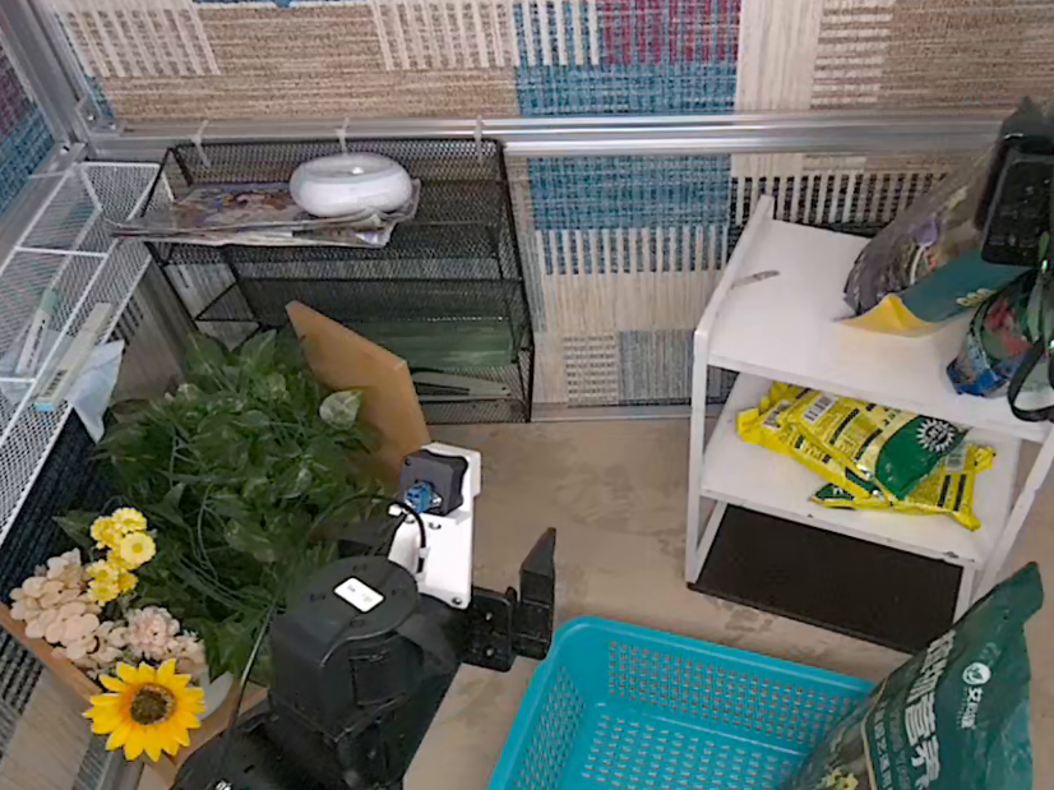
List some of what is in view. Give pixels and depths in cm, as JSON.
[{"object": "yellow green fertilizer bag", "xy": [838, 437], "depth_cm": 88.6}, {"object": "white metal shelf", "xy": [837, 470], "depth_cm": 89.1}, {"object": "wooden plant stand", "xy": [382, 379], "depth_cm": 87.7}, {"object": "yellow sunflower", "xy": [143, 711], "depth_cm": 71.2}, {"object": "teal plastic basket", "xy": [629, 775], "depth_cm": 92.8}, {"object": "magazines on rack", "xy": [250, 213], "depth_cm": 91.5}]
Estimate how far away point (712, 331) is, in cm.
78.0
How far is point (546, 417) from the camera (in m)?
1.265
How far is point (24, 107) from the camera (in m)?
0.887
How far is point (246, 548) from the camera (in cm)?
80.2
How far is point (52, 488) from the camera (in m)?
0.917
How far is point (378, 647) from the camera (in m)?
0.458
